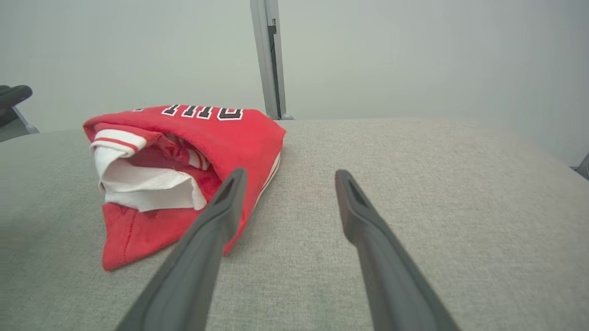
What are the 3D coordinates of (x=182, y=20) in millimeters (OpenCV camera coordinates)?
(-287, -371, 572)

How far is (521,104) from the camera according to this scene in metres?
0.59

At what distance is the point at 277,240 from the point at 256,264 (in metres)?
0.03

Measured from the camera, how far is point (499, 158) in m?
0.28

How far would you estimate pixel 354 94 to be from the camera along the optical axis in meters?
0.65

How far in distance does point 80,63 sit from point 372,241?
37.87 inches

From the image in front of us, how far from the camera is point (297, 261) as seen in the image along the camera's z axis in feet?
0.58

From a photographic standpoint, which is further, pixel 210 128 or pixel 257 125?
pixel 257 125

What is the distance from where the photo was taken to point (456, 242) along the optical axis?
0.602ft

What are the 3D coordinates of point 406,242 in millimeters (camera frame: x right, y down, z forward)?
(95, 66, 186)

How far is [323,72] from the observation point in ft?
2.06

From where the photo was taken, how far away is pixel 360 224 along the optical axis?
80mm

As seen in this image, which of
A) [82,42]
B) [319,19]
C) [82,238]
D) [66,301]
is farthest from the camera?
[82,42]

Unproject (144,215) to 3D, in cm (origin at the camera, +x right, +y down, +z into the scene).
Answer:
(-13.8, 4.9, 20.6)

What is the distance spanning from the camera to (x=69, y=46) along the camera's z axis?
2.087 ft

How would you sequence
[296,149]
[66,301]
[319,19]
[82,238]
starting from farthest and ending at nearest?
[319,19], [296,149], [82,238], [66,301]

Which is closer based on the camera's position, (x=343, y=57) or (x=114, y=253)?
(x=114, y=253)

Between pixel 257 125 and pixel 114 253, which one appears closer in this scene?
pixel 114 253

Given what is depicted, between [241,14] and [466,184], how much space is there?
598 millimetres

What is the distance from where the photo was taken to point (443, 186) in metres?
0.24

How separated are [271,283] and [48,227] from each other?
246 millimetres

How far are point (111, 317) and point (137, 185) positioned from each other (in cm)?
9.6

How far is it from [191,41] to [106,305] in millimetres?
636
